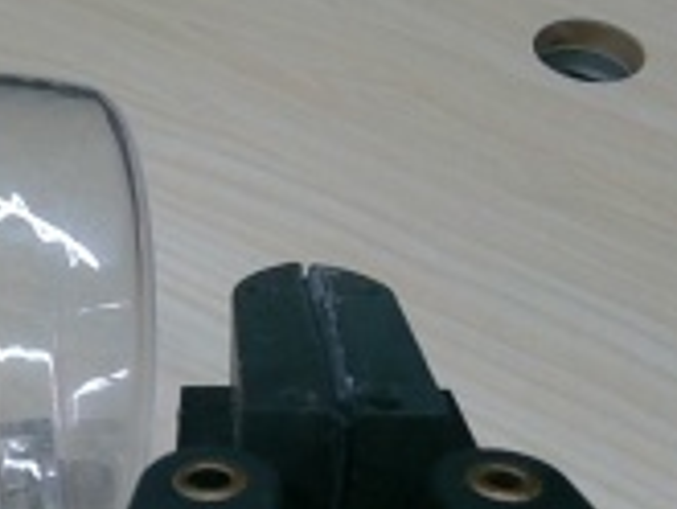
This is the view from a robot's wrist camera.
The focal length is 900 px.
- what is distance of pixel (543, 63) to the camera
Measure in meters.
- 0.438 m
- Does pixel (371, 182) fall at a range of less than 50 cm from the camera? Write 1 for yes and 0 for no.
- 1
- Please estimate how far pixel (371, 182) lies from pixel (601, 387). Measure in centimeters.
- 11.9 cm
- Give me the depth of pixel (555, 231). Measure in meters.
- 0.351 m
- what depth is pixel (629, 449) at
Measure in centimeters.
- 28.9 cm
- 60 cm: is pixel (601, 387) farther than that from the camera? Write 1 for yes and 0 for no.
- 0
